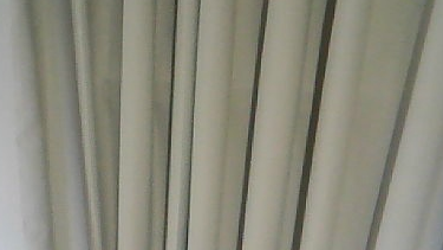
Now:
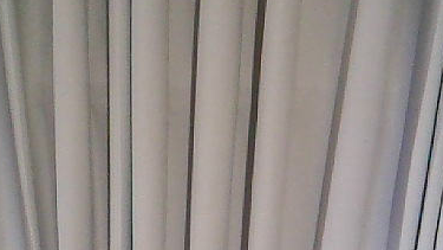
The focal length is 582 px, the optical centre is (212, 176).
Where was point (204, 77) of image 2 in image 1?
[268, 82]
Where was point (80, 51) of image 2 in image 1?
[148, 52]
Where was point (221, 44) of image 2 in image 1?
[287, 50]
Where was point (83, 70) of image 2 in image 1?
[149, 70]
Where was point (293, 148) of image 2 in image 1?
[353, 154]
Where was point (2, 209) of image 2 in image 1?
[68, 198]
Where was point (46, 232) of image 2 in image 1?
[108, 221]
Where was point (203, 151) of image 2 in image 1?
[263, 153]
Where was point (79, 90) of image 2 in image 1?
[145, 89]
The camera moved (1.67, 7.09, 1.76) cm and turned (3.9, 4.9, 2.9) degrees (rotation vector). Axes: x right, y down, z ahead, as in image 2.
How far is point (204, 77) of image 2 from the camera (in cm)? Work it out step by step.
Match in image 1: (268, 82)
Lens distortion: small
Corrected for the turn = (268, 82) rotated by (-3.9, -4.9, -2.9) degrees = (214, 121)
Disparity in y = 121 - 77 = 44 px
Pixels from centre = 121 - 176 = -55 px
Depth = (focal length * move down - pixels from centre * move ahead) / disparity = (582 * 7.09 - (-55) * 1.76) / 44 = (4126.38 - (-96.8)) / 44 = 4223.18 / 44 = 96.0 cm
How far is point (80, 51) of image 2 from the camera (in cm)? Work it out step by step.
Match in image 1: (148, 52)
Lens distortion: small
Corrected for the turn = (148, 52) rotated by (-3.9, -4.9, -2.9) degrees = (93, 96)
Disparity in y = 96 - 51 = 45 px
Pixels from centre = 96 - 176 = -80 px
Depth = (focal length * move down - pixels from centre * move ahead) / disparity = (582 * 7.09 - (-80) * 1.76) / 45 = (4126.38 - (-140.8)) / 45 = 4267.18 / 45 = 94.8 cm
